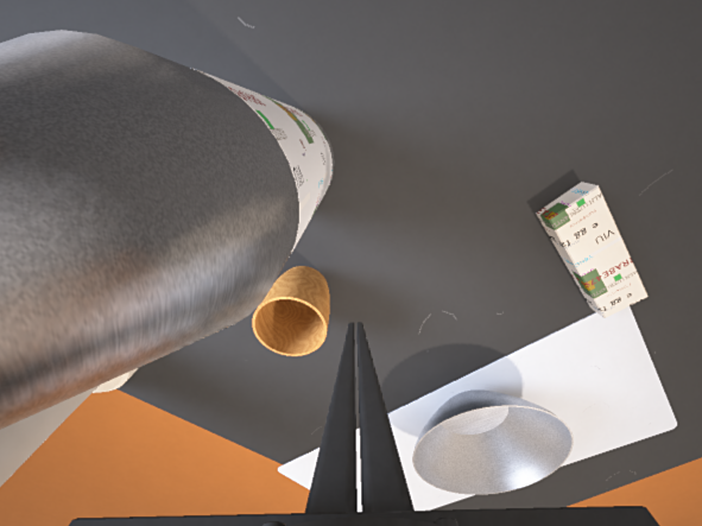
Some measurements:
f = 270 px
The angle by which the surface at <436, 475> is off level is 60°.
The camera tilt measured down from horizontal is 65°.
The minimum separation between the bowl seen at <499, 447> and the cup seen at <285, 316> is 12 cm.
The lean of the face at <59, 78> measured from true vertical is 24°.
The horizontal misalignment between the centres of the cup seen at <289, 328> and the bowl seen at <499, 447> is 22 cm.
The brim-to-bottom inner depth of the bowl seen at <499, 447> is 4 cm.
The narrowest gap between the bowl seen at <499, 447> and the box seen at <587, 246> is 8 cm.
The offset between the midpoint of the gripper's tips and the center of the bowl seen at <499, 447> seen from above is 21 cm.
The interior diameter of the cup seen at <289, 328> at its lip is 4 cm.
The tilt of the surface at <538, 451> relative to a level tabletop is 54°.
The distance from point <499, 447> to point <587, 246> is 22 cm.
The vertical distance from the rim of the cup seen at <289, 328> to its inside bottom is 5 cm.
